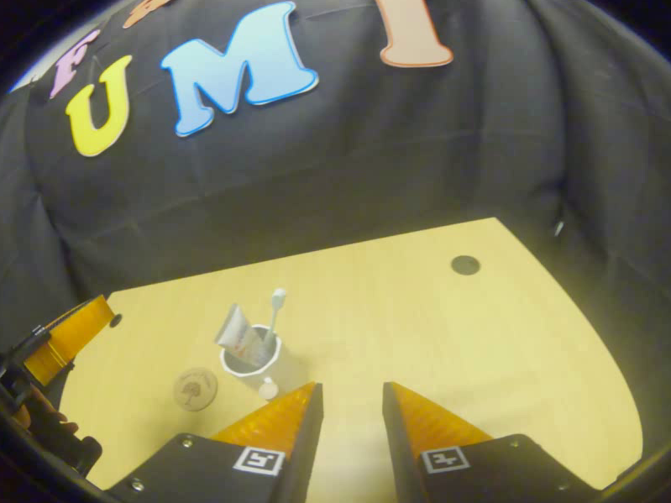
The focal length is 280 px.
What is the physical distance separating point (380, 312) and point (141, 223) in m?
0.691

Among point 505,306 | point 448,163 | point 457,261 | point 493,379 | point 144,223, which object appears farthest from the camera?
point 144,223

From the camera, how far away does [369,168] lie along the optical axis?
0.553 metres

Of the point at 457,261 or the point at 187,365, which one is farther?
the point at 457,261

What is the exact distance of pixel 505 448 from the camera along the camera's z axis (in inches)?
2.08

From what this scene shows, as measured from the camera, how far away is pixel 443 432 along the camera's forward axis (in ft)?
0.249

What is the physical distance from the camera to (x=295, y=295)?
1.625 ft

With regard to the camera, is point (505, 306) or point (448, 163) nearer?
point (505, 306)

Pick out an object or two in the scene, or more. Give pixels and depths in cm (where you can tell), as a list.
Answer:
- white toothbrush (276, 305)
- round brown coaster (196, 388): 34.0 cm
- wooden desktop (402, 323): 38.3 cm
- toothpaste tube (235, 338)

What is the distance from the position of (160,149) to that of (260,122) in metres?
0.267

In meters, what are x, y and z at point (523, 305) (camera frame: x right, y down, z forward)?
(0.290, 0.085, 0.348)

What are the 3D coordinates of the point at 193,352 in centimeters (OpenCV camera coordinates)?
(-25.4, 19.3, 41.1)

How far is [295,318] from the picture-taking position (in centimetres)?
44.2

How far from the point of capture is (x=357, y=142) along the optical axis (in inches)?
20.47

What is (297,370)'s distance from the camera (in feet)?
1.036

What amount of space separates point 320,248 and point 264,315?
0.832ft

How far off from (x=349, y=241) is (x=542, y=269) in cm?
42.5

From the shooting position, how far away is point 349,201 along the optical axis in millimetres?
595
